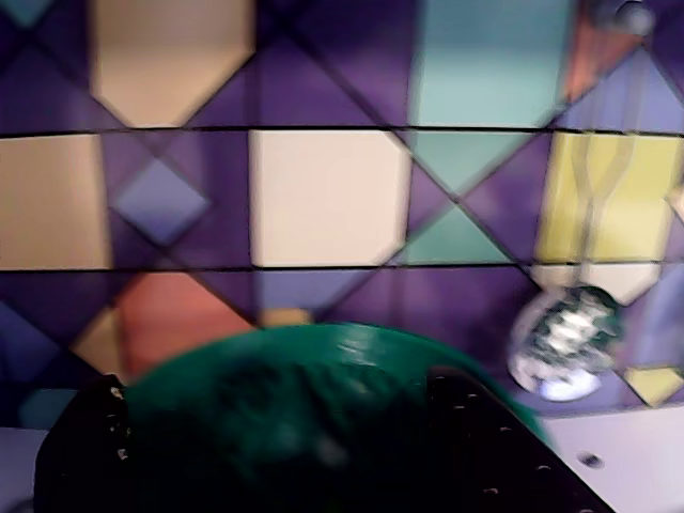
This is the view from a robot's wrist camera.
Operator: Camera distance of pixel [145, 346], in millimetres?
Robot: Close to 315 millimetres.
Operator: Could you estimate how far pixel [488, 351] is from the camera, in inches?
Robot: 13.6 inches.
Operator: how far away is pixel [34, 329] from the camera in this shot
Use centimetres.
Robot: Depth: 30.3 centimetres.
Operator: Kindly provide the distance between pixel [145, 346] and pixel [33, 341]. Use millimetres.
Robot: Somewhere around 50 millimetres.
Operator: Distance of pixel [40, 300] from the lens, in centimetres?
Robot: 29.9 centimetres.
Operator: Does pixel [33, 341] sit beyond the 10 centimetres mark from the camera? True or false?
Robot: True
